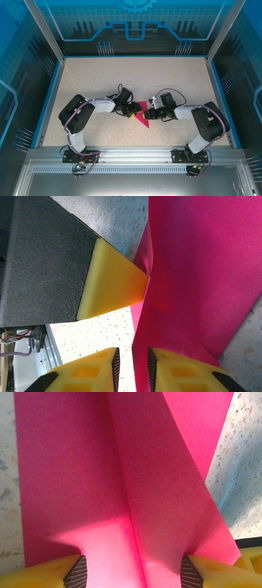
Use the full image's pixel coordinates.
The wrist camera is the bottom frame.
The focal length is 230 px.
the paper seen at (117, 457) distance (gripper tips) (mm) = 44
